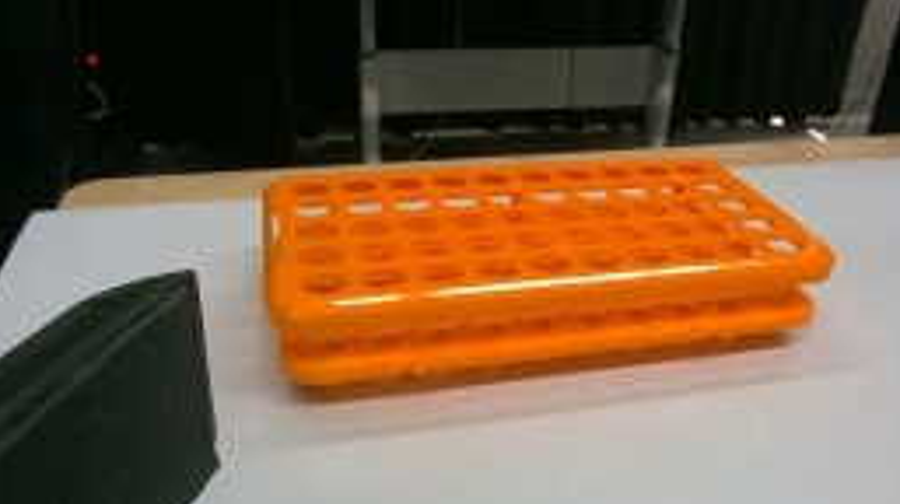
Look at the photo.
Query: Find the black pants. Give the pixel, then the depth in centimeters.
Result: I can't find the black pants in this picture.
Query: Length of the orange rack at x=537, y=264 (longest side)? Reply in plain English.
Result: Looks like 24.5 centimeters.
